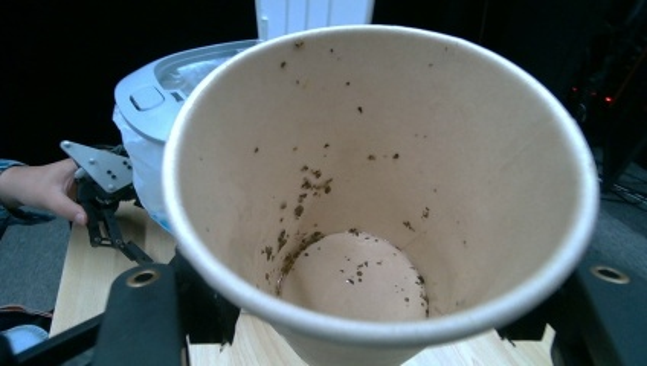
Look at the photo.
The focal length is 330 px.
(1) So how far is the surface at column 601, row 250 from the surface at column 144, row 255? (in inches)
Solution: 65.1 inches.
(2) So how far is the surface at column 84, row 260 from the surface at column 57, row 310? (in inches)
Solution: 2.8 inches.
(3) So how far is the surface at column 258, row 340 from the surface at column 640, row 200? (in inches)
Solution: 78.1 inches.
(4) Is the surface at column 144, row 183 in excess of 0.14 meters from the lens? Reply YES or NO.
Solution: YES.
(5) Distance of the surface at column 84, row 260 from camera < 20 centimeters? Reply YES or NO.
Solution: NO.
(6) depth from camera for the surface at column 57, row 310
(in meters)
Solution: 0.382 meters.
